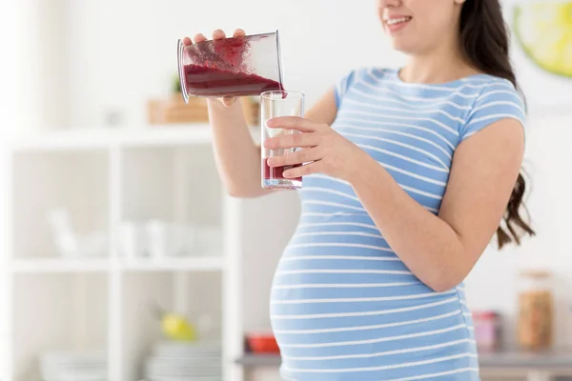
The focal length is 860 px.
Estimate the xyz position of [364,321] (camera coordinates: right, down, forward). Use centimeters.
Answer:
(12, 20, 131)

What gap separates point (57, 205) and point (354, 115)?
2.14 metres

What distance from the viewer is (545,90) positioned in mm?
3260

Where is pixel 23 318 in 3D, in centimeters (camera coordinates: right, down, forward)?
(-95, 46, 311)

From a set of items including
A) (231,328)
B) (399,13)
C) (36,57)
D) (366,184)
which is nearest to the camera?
(366,184)

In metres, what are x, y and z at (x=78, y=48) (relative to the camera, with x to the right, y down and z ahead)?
(-0.87, -0.60, 3.59)

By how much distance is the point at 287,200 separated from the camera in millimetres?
3082

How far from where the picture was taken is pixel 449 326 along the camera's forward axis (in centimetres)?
136

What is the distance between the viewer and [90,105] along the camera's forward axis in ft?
11.7

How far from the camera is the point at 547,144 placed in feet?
10.6

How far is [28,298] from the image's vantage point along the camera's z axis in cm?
316

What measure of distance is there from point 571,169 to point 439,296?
2.06 meters

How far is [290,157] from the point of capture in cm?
112

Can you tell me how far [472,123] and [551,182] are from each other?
1982mm

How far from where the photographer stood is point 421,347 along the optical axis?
4.33ft

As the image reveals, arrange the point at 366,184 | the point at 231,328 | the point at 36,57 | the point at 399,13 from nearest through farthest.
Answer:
the point at 366,184 → the point at 399,13 → the point at 231,328 → the point at 36,57

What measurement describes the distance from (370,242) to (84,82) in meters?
2.49

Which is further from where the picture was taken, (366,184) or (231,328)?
(231,328)

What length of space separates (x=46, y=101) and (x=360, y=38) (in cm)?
129

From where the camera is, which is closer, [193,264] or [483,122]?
[483,122]

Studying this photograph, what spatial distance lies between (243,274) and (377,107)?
1534 mm

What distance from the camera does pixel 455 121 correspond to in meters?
1.38

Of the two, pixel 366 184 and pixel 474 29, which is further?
pixel 474 29
